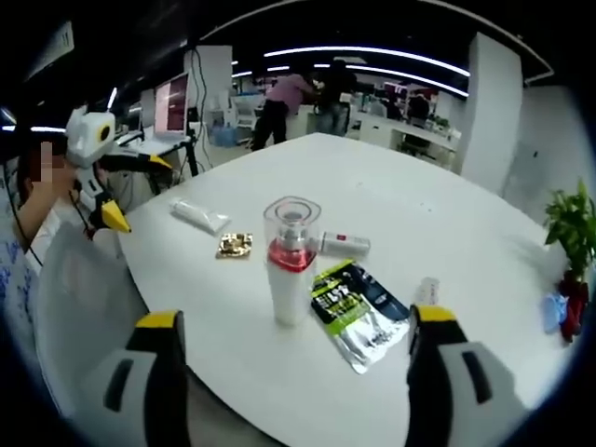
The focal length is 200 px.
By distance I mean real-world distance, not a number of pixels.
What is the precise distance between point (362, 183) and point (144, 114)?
4294 millimetres

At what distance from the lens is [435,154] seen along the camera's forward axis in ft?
7.90

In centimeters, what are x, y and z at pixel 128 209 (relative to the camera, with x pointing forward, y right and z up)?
(130.9, -154.7, 12.3)

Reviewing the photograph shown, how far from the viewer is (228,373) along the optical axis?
170 mm

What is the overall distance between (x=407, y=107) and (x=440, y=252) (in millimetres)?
4083

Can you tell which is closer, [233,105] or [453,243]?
[453,243]

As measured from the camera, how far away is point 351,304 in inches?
9.79

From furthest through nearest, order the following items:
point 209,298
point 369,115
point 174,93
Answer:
point 369,115 → point 174,93 → point 209,298

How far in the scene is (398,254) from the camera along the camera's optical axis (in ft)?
1.08

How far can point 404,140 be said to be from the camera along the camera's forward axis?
251.5cm

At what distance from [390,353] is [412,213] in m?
0.36

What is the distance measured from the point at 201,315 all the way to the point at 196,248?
0.480 feet

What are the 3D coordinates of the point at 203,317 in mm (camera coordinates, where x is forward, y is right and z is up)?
(230, -131, -134)

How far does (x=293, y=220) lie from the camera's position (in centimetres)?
14.3

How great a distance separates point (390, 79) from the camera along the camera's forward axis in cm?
340.3

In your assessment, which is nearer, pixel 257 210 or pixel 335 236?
pixel 335 236

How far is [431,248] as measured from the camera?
1.119 ft
